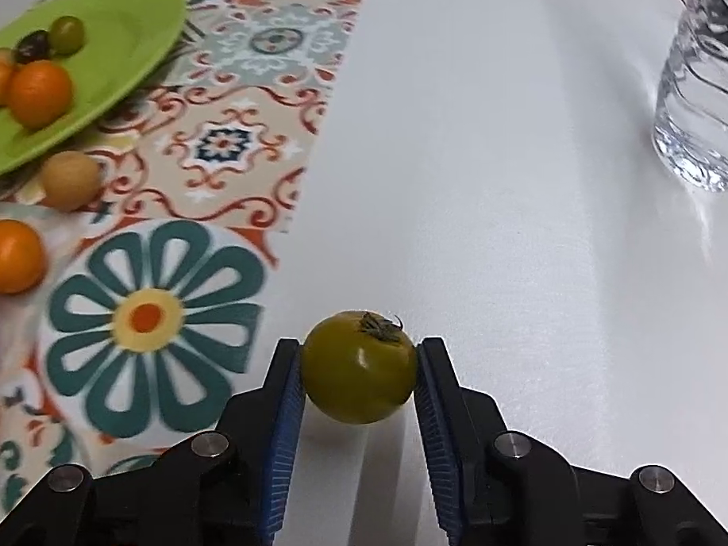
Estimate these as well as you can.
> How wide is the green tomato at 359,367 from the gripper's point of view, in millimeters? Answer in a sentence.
From the image, the width of the green tomato at 359,367 is estimated at 27 millimeters.
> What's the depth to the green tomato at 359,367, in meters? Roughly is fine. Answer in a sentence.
The estimated depth of the green tomato at 359,367 from the camera is 0.11 meters.
